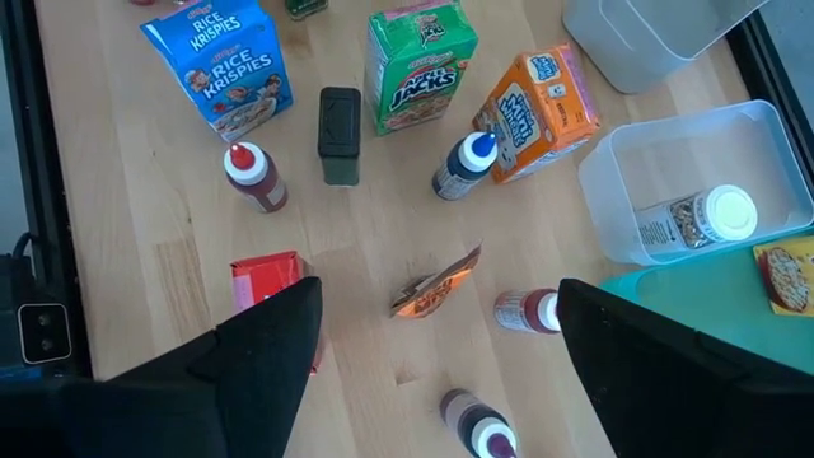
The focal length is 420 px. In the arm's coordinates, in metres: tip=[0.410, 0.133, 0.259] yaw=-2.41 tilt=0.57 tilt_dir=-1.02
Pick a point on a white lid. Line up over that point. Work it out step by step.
White lid: pixel (730, 210)
Spot straight below the gripper: (383, 305)
Error right in the picture ≈ 0.262 m
Error up in the picture ≈ 0.071 m
Picture right, in the arm's axes = (cos(yaw), sin(yaw)) = (cos(-2.41), sin(-2.41)) = (-0.744, -0.668)
Picture up, in the arm's axes = (-sin(yaw), cos(yaw)) = (0.668, -0.744)
Move = error right × picture right + error up × picture up = 0.262 × (-0.744, -0.668) + 0.071 × (0.668, -0.744) = (-0.148, -0.228) m
Goal = tip + move = (0.410, 0.133) + (-0.148, -0.228) = (0.262, -0.095) m
Length of the move = √((-0.148)² + (-0.228)²) = 0.272 m
Lined up before the move (within 0.02 m)? 0.272 ≥ 0.02, so no
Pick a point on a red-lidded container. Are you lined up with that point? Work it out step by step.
Red-lidded container: pixel (524, 307)
Spot straight below the gripper: (383, 305)
Error right in the picture ≈ 0.108 m
Error up in the picture ≈ -0.001 m
Picture right, in the arm's axes = (cos(yaw), sin(yaw)) = (cos(-2.41), sin(-2.41)) = (-0.744, -0.668)
Picture up, in the arm's axes = (-sin(yaw), cos(yaw)) = (0.668, -0.744)
Move = error right × picture right + error up × picture up = 0.108 × (-0.744, -0.668) + (-0.001) × (0.668, -0.744) = (-0.081, -0.071) m
Goal = tip + move = (0.410, 0.133) + (-0.081, -0.071) = (0.329, 0.062) m
Length of the move = √((-0.081)² + (-0.071)²) = 0.108 m
Lined up (within 0.02 m)? 0.108 ≥ 0.02, so no
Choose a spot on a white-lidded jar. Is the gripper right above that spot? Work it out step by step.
White-lidded jar: pixel (693, 222)
Spot straight below the gripper: (383, 305)
Error right in the picture ≈ 0.244 m
Error up in the picture ≈ 0.066 m
Picture right, in the arm's axes = (cos(yaw), sin(yaw)) = (cos(-2.41), sin(-2.41)) = (-0.744, -0.668)
Picture up, in the arm's axes = (-sin(yaw), cos(yaw)) = (0.668, -0.744)
Move = error right × picture right + error up × picture up = 0.244 × (-0.744, -0.668) + 0.066 × (0.668, -0.744) = (-0.137, -0.212) m
Goal = tip + move = (0.410, 0.133) + (-0.137, -0.212) = (0.273, -0.079) m
Length of the move = √((-0.137)² + (-0.212)²) = 0.252 m
Lined up (within 0.02 m)? 0.252 ≥ 0.02, so no
